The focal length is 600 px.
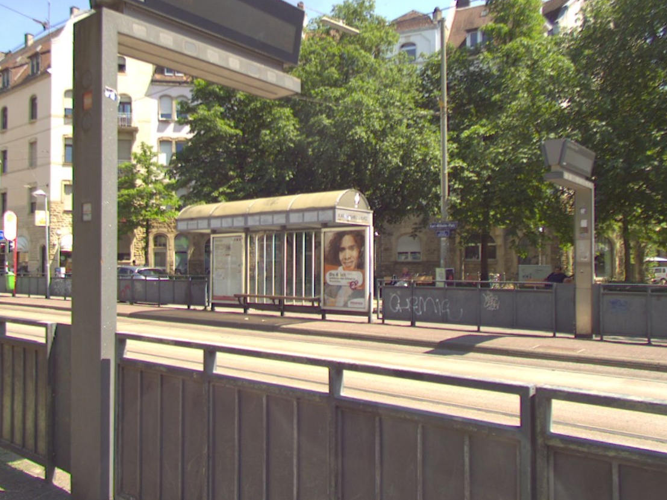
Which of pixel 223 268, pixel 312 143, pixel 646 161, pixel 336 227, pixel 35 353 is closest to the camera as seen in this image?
pixel 35 353

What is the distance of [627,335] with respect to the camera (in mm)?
10675

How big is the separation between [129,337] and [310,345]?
376 centimetres

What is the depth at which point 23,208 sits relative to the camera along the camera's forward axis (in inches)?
1736

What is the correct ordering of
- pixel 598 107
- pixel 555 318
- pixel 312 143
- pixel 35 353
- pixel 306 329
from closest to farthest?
1. pixel 35 353
2. pixel 555 318
3. pixel 306 329
4. pixel 598 107
5. pixel 312 143

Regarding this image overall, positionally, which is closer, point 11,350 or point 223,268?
point 11,350

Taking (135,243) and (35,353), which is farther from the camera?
(135,243)

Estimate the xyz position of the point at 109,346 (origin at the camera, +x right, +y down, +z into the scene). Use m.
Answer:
(-4.00, 1.69, 10.39)

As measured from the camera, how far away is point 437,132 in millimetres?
26388

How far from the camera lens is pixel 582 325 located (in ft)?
36.4

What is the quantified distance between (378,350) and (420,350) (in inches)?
27.5

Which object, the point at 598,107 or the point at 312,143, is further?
the point at 312,143

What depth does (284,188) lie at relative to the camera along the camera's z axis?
84.9 feet

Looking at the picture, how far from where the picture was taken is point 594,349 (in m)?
9.62

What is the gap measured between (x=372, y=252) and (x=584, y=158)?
4.73 metres

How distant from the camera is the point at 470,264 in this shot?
4236 cm

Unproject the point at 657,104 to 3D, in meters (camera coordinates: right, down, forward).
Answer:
(8.82, -3.90, 17.67)

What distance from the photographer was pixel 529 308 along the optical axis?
11.6 metres

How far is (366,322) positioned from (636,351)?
231 inches

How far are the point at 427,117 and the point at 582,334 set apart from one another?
542 inches

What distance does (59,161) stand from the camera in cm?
4209

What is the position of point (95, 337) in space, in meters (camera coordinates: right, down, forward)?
(-4.86, 1.73, 11.82)

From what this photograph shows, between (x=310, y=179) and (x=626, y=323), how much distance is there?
18.6 m
